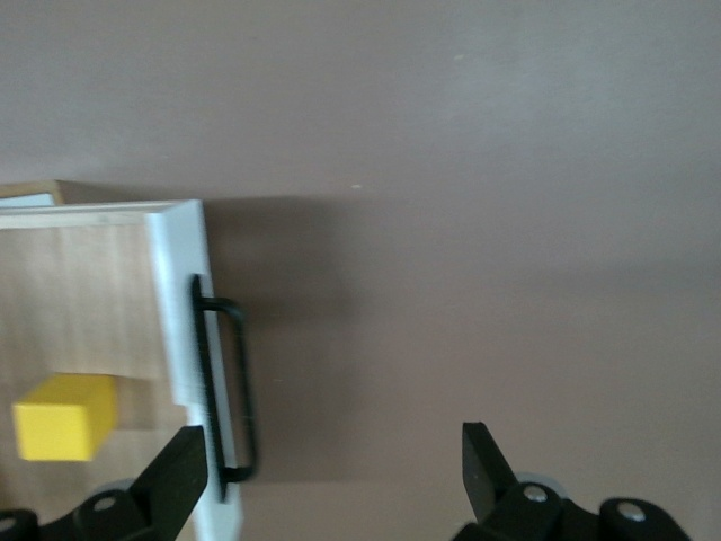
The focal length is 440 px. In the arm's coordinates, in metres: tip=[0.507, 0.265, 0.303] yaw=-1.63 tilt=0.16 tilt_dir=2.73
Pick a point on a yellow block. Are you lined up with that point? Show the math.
Yellow block: at (65, 416)
Where the gripper would land: (365, 253)
Offset right in the image: about -0.223 m
Offset up in the image: about -0.090 m
Image right, in the arm's axes = (cos(yaw), sin(yaw)) = (cos(-1.63), sin(-1.63)) = (-0.059, -0.998)
Image up, in the arm's axes = (-sin(yaw), cos(yaw)) = (0.998, -0.059)
Move = offset right * image right + offset up * image up = -0.223 * (-0.059, -0.998) + (-0.090) * (0.998, -0.059) = (-0.077, 0.228) m
Target = tip + move = (0.507, 0.265) + (-0.077, 0.228) = (0.430, 0.493) m
Length of the move = sqrt((-0.077)^2 + 0.228^2) = 0.241 m
Lined up (within 0.02 m)? 0.241 >= 0.02, so no
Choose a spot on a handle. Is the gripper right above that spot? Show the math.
Handle: at (204, 304)
Where the gripper would land: (365, 253)
Offset right in the image: about -0.118 m
Offset up in the image: about -0.009 m
Image right, in the arm's axes = (cos(yaw), sin(yaw)) = (cos(-1.63), sin(-1.63)) = (-0.059, -0.998)
Image up, in the arm's axes = (-sin(yaw), cos(yaw)) = (0.998, -0.059)
Move = offset right * image right + offset up * image up = -0.118 * (-0.059, -0.998) + (-0.009) * (0.998, -0.059) = (-0.002, 0.118) m
Target = tip + move = (0.507, 0.265) + (-0.002, 0.118) = (0.505, 0.383) m
Length of the move = sqrt((-0.002)^2 + 0.118^2) = 0.118 m
Lined up (within 0.02 m)? 0.118 >= 0.02, so no
